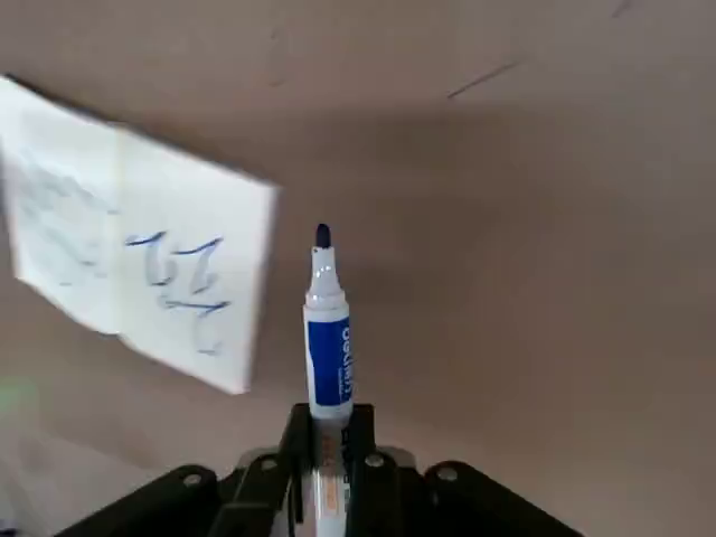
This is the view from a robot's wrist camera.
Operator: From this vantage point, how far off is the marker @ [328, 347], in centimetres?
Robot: It's 13.6 centimetres away.
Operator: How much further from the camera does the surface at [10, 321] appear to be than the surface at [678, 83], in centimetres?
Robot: It's 30.2 centimetres farther away.
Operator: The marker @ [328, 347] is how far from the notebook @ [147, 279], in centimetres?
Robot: I get 30.9 centimetres.
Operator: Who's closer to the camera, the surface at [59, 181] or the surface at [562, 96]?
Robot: The surface at [562, 96] sits closer.
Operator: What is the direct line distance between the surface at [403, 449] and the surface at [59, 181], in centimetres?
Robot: Around 37.6 centimetres.
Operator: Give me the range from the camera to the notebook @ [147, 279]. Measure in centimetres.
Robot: I'd say 38.7 centimetres.
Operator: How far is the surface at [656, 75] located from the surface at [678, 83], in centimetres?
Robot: Close to 1.1 centimetres.
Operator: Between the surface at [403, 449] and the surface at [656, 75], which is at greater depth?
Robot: Looks like the surface at [403, 449].
